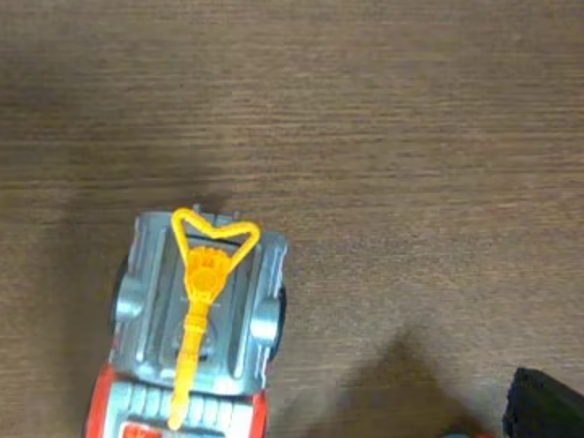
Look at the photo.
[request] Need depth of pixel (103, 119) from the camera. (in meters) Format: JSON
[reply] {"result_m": 0.220}
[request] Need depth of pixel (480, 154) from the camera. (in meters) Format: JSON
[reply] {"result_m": 0.251}
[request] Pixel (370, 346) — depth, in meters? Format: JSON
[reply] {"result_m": 0.227}
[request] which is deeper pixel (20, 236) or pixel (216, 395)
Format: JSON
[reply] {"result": "pixel (20, 236)"}
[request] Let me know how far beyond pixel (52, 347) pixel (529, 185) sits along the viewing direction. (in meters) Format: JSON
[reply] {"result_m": 0.051}
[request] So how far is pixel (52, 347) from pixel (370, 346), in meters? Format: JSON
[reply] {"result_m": 0.131}
